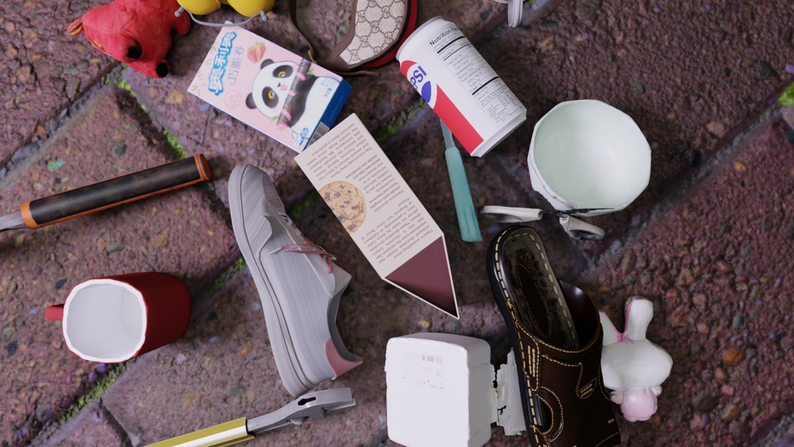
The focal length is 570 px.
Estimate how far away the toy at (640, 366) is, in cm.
57.2
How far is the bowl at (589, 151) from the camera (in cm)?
56.1
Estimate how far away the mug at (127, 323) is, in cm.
57.5
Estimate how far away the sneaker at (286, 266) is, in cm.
56.6
